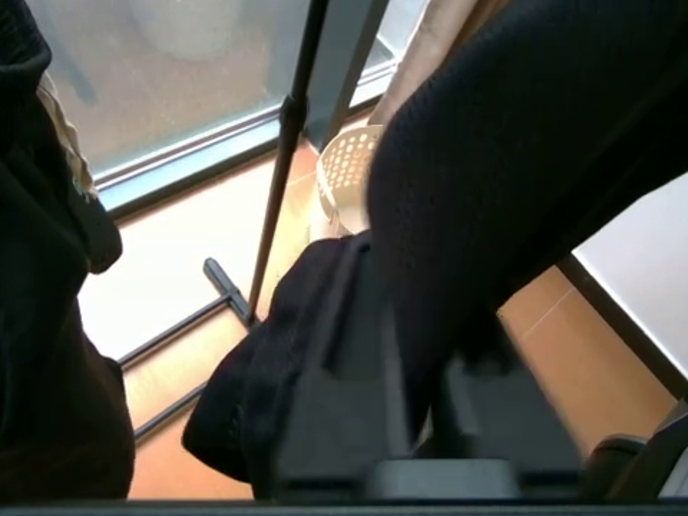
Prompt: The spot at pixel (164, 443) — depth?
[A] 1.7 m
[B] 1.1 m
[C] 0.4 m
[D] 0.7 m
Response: [B] 1.1 m

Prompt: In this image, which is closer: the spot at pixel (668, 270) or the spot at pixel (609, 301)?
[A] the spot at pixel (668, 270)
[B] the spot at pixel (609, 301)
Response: [A] the spot at pixel (668, 270)

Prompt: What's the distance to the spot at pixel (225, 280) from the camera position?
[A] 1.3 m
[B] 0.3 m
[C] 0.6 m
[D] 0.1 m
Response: [A] 1.3 m

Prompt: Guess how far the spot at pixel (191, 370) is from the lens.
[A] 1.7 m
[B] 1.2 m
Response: [B] 1.2 m

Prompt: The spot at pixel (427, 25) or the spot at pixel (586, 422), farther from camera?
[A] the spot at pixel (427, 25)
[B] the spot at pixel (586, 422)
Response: [B] the spot at pixel (586, 422)

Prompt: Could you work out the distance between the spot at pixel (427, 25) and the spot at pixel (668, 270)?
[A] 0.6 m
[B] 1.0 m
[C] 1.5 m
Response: [B] 1.0 m

